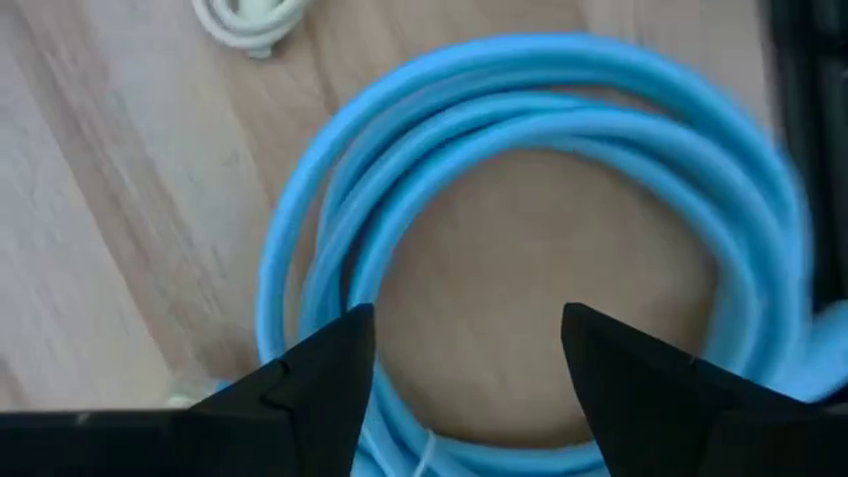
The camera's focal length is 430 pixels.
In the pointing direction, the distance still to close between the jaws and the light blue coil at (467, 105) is 0.5 centimeters.
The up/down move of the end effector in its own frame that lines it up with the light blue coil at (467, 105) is 5.2 centimeters up.
